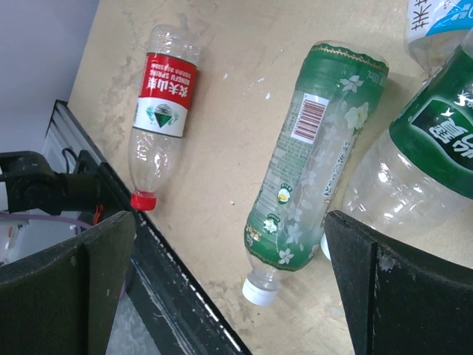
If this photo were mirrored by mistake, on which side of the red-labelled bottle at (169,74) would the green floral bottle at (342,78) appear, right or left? left
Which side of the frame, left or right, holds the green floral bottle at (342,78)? right
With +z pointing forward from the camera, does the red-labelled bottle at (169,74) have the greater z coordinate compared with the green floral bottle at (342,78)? yes
